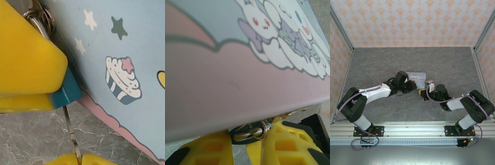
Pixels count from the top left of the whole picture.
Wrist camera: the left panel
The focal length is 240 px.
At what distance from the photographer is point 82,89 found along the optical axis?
0.339 ft

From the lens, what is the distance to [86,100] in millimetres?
105

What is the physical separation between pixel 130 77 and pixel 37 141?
165 mm

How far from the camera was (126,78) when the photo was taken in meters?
0.075

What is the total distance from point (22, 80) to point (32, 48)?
11 millimetres

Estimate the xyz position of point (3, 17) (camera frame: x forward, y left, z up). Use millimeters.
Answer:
(75, 25, 21)

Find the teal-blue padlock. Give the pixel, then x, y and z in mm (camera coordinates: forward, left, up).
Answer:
(68, 92), at (94, 5, -4)

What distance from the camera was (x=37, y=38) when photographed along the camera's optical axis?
82 mm

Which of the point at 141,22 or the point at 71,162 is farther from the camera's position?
the point at 71,162

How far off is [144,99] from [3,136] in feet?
0.695

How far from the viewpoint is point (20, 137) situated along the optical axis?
0.768ft

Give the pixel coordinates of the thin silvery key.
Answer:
(69, 124)

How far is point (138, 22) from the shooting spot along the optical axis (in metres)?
0.061

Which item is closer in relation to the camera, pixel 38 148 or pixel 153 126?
pixel 153 126

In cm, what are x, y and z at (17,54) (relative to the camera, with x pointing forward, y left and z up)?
(7.9, 2.2, 0.9)

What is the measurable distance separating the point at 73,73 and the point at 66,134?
0.357 ft

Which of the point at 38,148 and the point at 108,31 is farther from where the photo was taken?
the point at 38,148

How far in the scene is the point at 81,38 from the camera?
3.42 inches

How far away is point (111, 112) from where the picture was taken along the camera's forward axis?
91 mm

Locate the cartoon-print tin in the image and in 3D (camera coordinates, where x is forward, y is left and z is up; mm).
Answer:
(164, 49), at (58, -20, 8)
